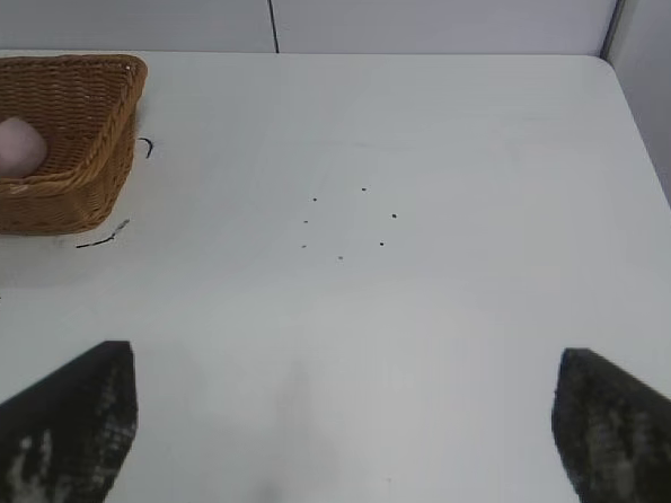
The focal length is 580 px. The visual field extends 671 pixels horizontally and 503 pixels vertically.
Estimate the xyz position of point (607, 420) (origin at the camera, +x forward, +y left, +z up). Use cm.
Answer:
(10.2, -4.7, -2.9)

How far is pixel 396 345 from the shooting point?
41.5 centimetres

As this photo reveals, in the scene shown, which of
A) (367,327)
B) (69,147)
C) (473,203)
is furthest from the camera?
(69,147)

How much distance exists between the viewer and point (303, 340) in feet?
1.386

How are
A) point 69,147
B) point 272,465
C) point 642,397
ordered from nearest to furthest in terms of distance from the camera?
point 642,397 < point 272,465 < point 69,147

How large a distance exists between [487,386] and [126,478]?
0.774 ft

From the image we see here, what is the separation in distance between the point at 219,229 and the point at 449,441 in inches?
10.19

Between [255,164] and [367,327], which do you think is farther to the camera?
[255,164]

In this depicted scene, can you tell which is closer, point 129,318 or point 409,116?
point 129,318

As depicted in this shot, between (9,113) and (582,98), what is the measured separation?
0.581 m

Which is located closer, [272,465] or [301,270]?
[272,465]

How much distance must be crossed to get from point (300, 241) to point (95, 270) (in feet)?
0.550

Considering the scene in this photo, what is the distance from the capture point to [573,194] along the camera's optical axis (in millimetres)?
509

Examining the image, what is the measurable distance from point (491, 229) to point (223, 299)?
22.7 centimetres

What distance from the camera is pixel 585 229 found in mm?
481

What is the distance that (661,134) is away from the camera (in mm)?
578

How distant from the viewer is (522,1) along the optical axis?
623 mm

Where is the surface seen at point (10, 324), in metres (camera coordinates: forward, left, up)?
(0.447, 0.244, -0.055)

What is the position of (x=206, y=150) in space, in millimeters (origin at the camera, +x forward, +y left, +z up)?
(577, 128, 101)

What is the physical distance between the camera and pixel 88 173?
44.5 centimetres

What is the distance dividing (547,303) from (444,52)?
1.209 ft

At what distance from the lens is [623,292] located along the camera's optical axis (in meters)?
0.437

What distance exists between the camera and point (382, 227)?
1.621 feet
